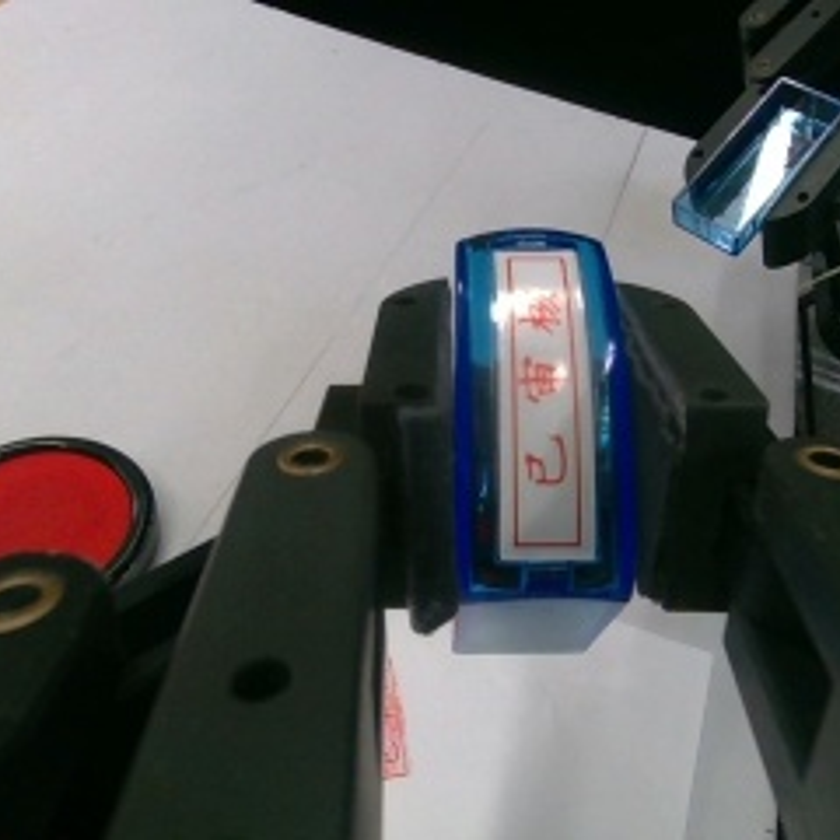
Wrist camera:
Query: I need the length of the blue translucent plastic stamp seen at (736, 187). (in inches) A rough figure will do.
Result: 2 in
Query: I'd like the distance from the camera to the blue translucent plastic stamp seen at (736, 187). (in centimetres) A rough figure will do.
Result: 21 cm
